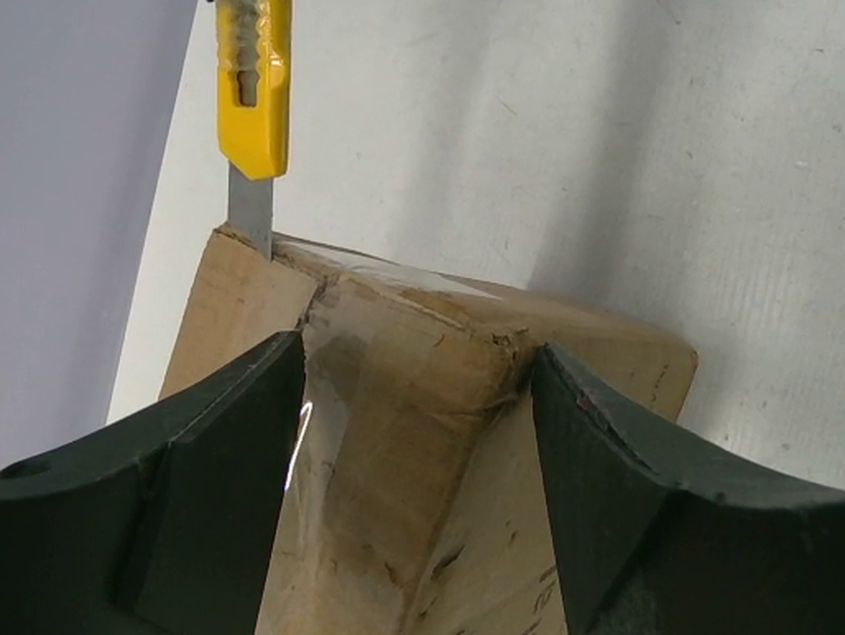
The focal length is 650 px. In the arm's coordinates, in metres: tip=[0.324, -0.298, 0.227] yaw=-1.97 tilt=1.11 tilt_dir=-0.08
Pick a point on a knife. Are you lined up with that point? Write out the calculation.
Knife: at (257, 58)
Going straight down, the gripper lands at: (415, 353)
Offset right in the picture ~ -0.032 m
Offset up in the picture ~ 0.071 m
Picture right, in the arm's axes = (cos(yaw), sin(yaw)) = (cos(-1.97), sin(-1.97)) = (-0.389, -0.921)
Picture up, in the arm's axes = (-sin(yaw), cos(yaw)) = (0.921, -0.389)
Move = offset right * picture right + offset up * picture up = -0.032 * (-0.389, -0.921) + 0.071 * (0.921, -0.389) = (0.078, 0.002) m
Goal = tip + move = (0.324, -0.298) + (0.078, 0.002) = (0.402, -0.296) m
Length of the move = sqrt(0.078**2 + 0.002**2) = 0.078 m
Lined up (within 0.02 m)? 0.078 >= 0.02, so no
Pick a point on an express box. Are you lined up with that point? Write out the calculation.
Express box: at (408, 436)
Going straight down, the gripper lands at: (415, 353)
Offset right in the picture ~ 0.003 m
Offset up in the picture ~ -0.018 m
Picture right, in the arm's axes = (cos(yaw), sin(yaw)) = (cos(-1.97), sin(-1.97)) = (-0.389, -0.921)
Picture up, in the arm's axes = (-sin(yaw), cos(yaw)) = (0.921, -0.389)
Move = offset right * picture right + offset up * picture up = 0.003 * (-0.389, -0.921) + (-0.018) * (0.921, -0.389) = (-0.018, 0.004) m
Goal = tip + move = (0.324, -0.298) + (-0.018, 0.004) = (0.306, -0.294) m
Length of the move = sqrt((-0.018)**2 + 0.004**2) = 0.018 m
Lined up (within 0.02 m)? 0.018 < 0.02, so yes
